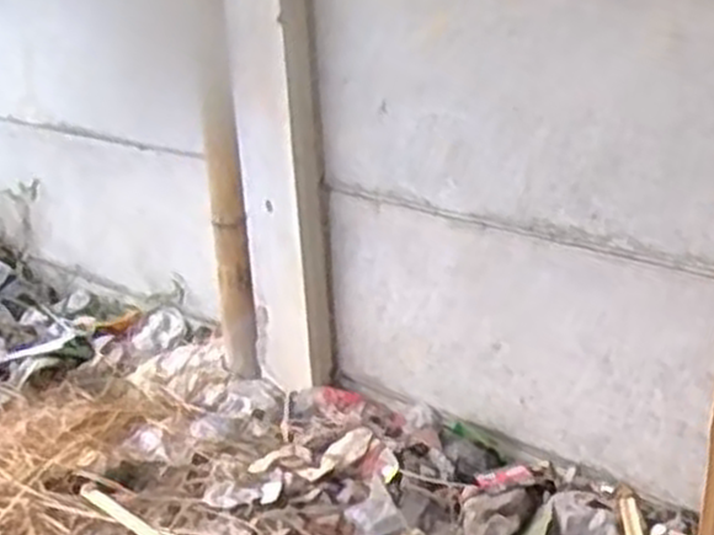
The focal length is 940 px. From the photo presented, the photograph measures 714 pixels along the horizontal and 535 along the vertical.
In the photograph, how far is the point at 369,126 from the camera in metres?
1.67

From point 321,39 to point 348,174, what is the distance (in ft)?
0.80

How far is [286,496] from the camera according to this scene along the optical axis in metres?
1.60

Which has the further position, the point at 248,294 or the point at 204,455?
the point at 248,294

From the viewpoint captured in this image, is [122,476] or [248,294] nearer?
[122,476]

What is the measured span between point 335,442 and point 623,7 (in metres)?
0.92

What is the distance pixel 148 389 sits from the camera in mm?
1949

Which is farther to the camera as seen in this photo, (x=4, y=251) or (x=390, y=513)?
(x=4, y=251)

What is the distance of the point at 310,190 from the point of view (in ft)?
5.85

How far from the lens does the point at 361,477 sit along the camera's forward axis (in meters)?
1.64

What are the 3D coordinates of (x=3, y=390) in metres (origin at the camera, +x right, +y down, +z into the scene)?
(-0.692, 0.241, 1.921)

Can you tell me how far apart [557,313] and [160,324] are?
1063mm

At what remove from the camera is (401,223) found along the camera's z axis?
1.66m

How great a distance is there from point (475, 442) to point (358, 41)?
726 mm

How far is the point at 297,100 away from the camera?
5.684 feet

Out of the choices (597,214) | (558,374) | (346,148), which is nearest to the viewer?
(597,214)

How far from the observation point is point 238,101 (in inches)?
68.87

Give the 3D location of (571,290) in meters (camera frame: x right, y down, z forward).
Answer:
(0.332, 0.036, 1.436)

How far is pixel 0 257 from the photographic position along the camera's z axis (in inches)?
103.00

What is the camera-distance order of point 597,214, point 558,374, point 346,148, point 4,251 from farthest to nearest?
point 4,251 → point 346,148 → point 558,374 → point 597,214

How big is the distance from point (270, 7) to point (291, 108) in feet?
0.60

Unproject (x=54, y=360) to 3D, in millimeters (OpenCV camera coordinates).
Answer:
(-600, 186, 1942)

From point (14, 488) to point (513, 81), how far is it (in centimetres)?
102.5
